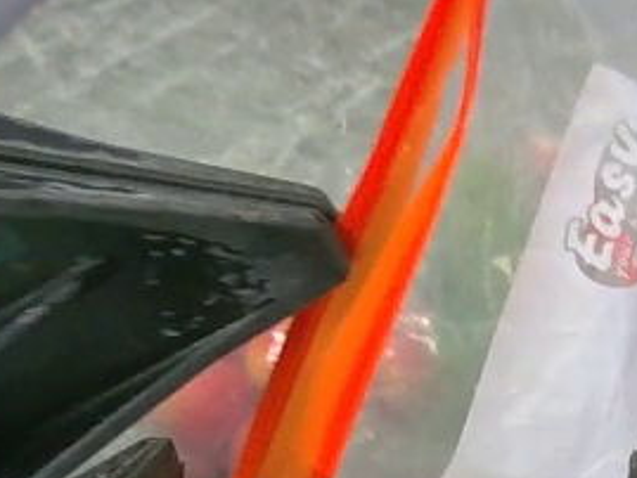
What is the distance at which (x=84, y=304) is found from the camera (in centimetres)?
14.8

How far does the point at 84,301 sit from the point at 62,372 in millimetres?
14

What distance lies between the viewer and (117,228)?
142mm

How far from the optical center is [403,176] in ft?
0.475

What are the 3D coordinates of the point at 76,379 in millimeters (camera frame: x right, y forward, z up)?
(-38, 154, -23)

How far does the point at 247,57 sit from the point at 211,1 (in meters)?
0.057

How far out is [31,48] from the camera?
2.095 feet

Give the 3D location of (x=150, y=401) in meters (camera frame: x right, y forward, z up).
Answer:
(-0.027, 0.155, -0.027)

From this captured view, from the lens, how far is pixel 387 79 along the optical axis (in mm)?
522

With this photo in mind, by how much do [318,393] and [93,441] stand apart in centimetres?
3.8

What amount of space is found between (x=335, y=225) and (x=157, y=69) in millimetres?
460

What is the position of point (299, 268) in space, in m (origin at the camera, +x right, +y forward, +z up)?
(-0.003, 0.149, -0.005)

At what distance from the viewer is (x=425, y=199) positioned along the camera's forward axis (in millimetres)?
146

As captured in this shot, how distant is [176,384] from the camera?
0.155m

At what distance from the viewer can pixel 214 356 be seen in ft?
0.507

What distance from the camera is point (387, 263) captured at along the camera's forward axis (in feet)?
0.488
